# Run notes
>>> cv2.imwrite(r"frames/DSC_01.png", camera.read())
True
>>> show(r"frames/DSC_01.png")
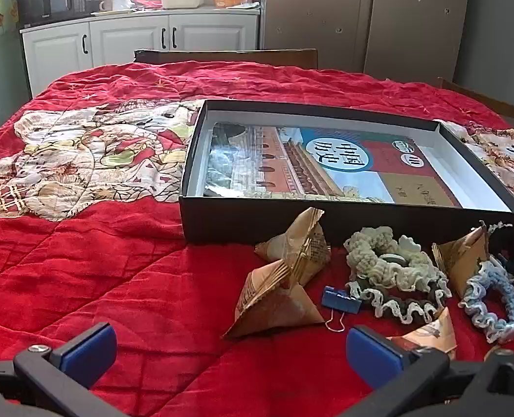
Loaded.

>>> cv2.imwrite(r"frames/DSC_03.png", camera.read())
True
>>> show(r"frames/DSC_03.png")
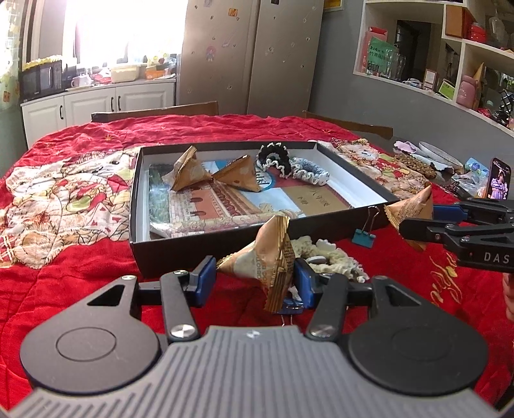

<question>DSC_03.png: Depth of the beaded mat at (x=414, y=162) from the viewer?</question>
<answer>618 millimeters</answer>
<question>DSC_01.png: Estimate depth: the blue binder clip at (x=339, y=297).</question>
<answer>231 millimeters</answer>
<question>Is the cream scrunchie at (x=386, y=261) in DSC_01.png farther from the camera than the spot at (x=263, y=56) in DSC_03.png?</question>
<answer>no</answer>
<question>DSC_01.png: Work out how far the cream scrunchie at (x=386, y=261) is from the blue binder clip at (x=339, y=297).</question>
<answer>42 millimeters</answer>
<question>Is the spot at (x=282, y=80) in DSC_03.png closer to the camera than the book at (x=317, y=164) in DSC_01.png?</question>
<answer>no</answer>
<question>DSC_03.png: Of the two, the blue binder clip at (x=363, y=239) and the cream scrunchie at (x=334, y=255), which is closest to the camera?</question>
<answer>the cream scrunchie</answer>
